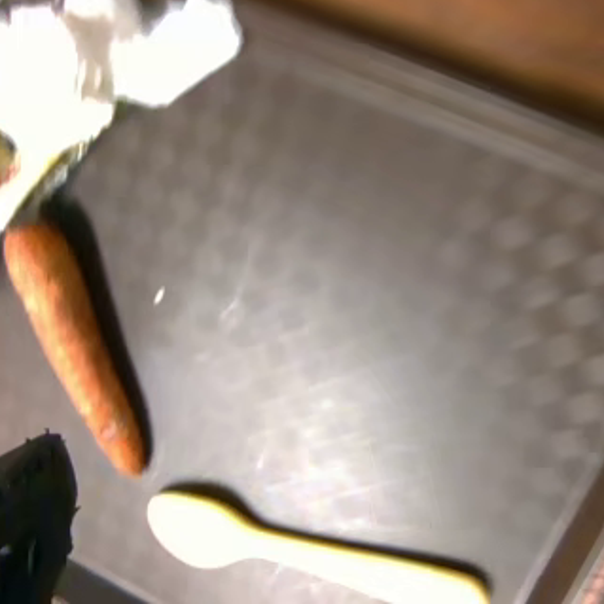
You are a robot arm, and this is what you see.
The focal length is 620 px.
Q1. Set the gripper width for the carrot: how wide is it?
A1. 23 millimetres.

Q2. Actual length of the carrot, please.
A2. 119 millimetres.

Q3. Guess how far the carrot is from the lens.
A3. 260 millimetres.

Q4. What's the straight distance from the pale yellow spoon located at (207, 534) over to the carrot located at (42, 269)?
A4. 141 millimetres.

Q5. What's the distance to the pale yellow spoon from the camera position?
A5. 284 millimetres.

